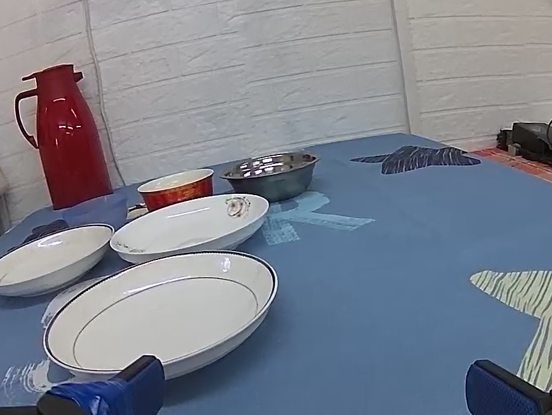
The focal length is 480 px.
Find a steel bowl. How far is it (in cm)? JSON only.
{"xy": [280, 176], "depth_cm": 60.5}
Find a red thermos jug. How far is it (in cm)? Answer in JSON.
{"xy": [68, 145], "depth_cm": 83.9}
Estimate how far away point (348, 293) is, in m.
0.365
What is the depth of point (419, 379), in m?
0.254
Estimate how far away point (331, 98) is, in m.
1.024
